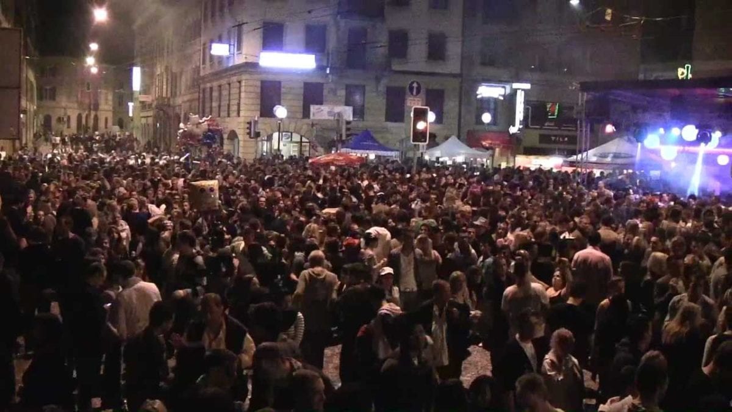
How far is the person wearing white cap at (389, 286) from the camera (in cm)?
776.2
